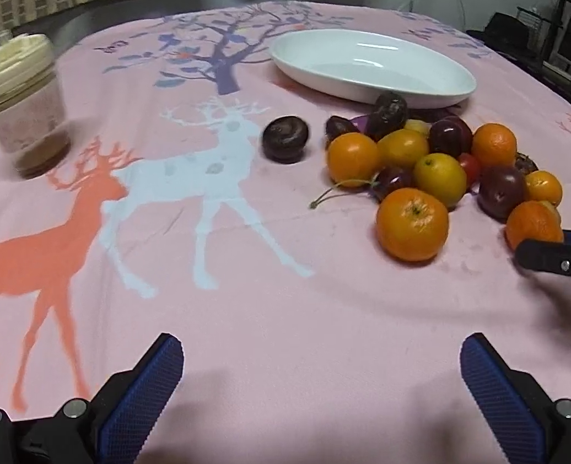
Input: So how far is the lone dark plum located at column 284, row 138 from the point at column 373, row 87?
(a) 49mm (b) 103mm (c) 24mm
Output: (b)
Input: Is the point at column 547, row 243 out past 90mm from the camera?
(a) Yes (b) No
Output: (a)
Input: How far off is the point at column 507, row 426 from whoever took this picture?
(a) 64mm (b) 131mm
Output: (a)
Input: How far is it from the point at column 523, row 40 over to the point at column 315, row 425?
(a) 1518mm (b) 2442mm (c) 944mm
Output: (a)
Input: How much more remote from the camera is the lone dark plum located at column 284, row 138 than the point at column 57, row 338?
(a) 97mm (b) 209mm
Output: (a)
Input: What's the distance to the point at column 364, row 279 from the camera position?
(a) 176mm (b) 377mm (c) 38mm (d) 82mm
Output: (a)
